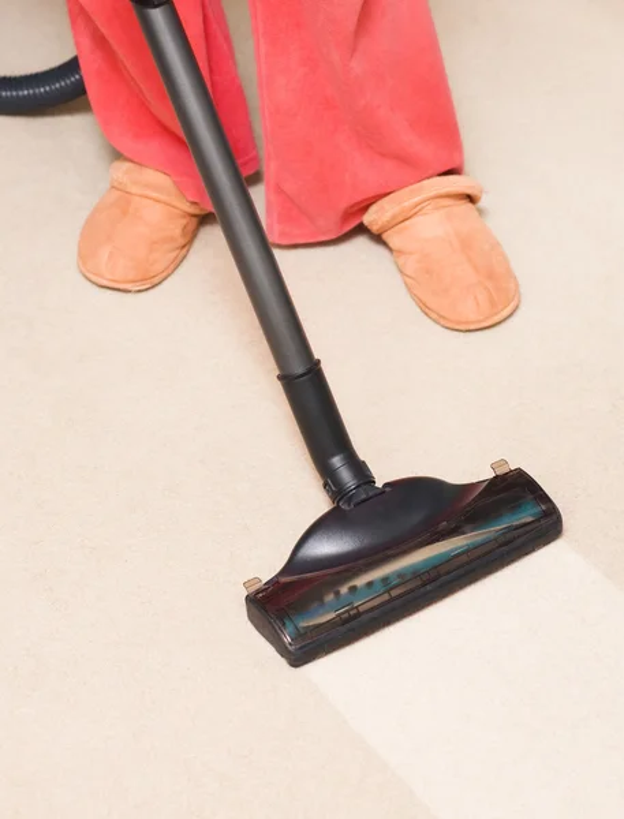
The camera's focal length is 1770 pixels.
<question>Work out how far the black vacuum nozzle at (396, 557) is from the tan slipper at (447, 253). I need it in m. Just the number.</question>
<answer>0.425</answer>
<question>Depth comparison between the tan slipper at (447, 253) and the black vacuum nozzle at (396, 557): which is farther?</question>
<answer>tan slipper</answer>
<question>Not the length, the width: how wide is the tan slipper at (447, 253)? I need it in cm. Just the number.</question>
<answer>10.4</answer>
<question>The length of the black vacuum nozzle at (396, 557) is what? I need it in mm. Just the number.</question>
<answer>278</answer>
